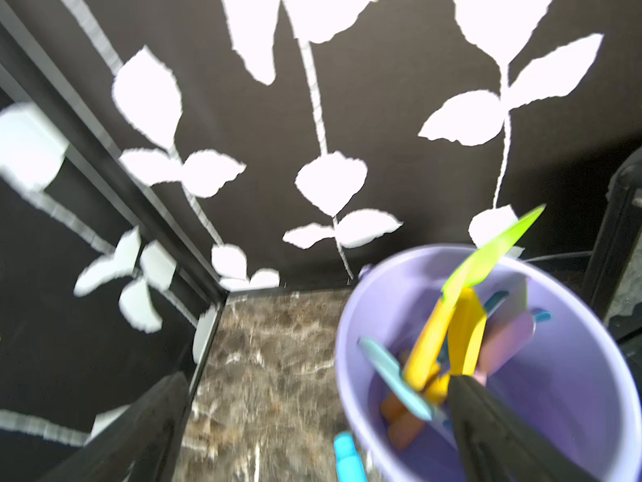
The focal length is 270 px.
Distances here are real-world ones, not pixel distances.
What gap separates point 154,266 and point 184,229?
0.075m

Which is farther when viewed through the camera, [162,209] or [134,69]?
[162,209]

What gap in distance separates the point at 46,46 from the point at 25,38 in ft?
0.057

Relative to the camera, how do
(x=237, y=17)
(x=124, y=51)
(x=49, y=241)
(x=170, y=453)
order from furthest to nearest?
(x=49, y=241) → (x=124, y=51) → (x=237, y=17) → (x=170, y=453)

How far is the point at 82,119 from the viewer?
0.336 meters

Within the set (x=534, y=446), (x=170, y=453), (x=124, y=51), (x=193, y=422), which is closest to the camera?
(x=534, y=446)

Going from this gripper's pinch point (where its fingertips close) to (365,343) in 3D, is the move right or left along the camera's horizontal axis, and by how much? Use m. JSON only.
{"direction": "right", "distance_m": 0.046}

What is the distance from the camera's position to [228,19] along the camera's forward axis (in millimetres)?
266

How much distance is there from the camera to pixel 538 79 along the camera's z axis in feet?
0.949

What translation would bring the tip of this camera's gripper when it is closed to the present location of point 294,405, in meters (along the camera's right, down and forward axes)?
(-0.037, 0.176, 0.302)

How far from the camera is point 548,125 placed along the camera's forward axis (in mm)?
321

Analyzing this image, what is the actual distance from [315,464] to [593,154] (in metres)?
0.505

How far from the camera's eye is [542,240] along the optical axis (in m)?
0.444

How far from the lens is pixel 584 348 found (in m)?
0.221

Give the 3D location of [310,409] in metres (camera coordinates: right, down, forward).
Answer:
(-0.015, 0.224, 0.392)

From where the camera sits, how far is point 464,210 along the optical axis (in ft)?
1.361

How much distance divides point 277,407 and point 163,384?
36.9cm

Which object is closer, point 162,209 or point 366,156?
point 366,156

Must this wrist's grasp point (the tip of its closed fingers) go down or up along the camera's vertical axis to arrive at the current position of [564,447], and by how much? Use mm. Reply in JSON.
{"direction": "down", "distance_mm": 112}

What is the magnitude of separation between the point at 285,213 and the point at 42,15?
33.9 cm

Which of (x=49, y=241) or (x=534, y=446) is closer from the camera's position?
(x=534, y=446)

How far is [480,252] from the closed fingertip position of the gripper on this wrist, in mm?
210

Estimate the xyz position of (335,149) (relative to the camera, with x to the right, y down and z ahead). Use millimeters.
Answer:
(19, -115, 357)

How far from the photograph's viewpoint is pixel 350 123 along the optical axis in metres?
0.332

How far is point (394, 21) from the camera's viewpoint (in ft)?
0.857

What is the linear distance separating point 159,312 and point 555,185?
62.9 cm

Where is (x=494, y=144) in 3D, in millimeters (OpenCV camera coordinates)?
(217, -114, 341)
